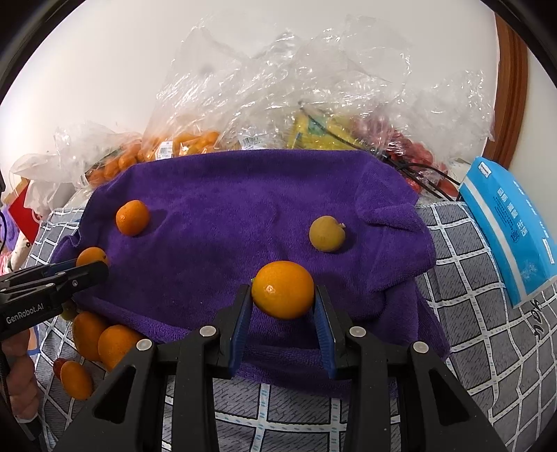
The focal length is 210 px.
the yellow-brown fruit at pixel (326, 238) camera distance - 15.4 cm.
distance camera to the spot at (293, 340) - 12.1 cm.
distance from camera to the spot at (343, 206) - 20.0 cm.
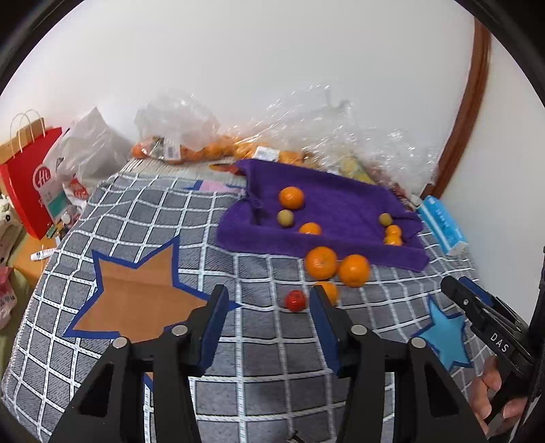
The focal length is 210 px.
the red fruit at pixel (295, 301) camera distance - 21.5 cm.
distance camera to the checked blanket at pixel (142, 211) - 27.3 cm.
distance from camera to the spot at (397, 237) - 31.9 cm.
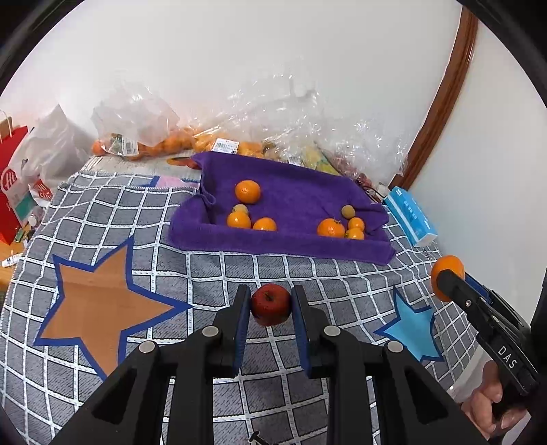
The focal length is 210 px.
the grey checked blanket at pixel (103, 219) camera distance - 23.1 cm.
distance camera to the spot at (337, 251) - 30.9 cm.
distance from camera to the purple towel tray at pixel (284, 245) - 28.0 cm.
